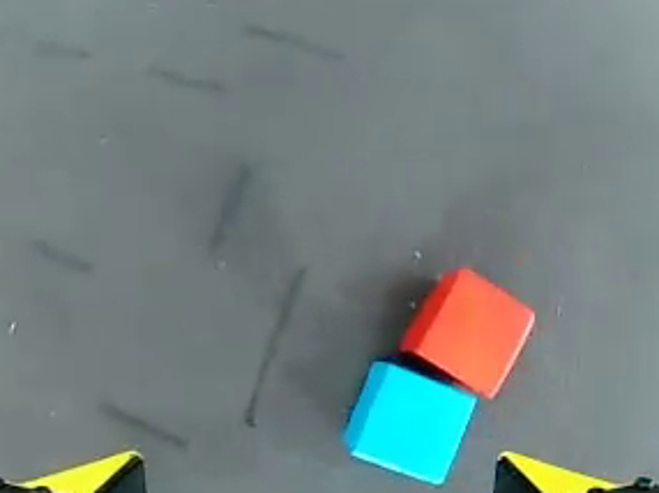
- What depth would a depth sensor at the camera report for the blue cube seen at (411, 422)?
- 5.3 inches
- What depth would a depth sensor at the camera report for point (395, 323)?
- 6.7 inches
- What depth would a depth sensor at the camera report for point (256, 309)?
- 6.6 inches
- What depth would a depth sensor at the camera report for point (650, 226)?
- 7.2 inches
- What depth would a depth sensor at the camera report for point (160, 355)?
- 6.5 inches
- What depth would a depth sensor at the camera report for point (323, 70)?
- 7.4 inches
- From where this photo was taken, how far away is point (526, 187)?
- 7.2 inches
